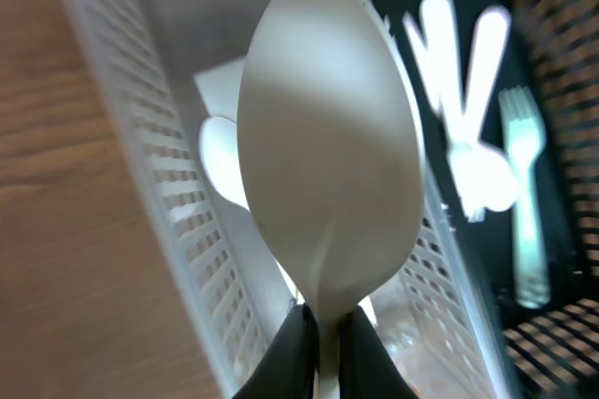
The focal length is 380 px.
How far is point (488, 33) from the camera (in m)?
0.27
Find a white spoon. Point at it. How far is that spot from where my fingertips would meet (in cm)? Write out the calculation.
Where the fingertips would meet: pixel (318, 326), depth ≈ 9.5 cm
White spoon: pixel (313, 35), depth ≈ 7.4 cm
Ahead = object depth - fingertip depth = 7.4 - 9.5 = -2.1 cm
Right of the fingertips ≈ -0.1 cm
Down from the fingertips ≈ -6.4 cm
Straight-line distance = √(ahead² + right² + down²) = √((-2.1)² + (-0.1)² + (-6.4)²) = 6.7 cm
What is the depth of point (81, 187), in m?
0.25
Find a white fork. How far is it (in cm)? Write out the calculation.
Position in the image: (522, 123)
Edges: (519, 88), (538, 307)
Span in pixels = √((538 - 519)² + (307 - 88)²) = 220 px
Physical span ≈ 15.8 cm
Distance = focal length × physical span / span in pixels = 380 × 15.8 / 220 = 27.3 cm
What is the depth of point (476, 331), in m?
0.19
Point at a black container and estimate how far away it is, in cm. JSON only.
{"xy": [594, 347], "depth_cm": 22.6}
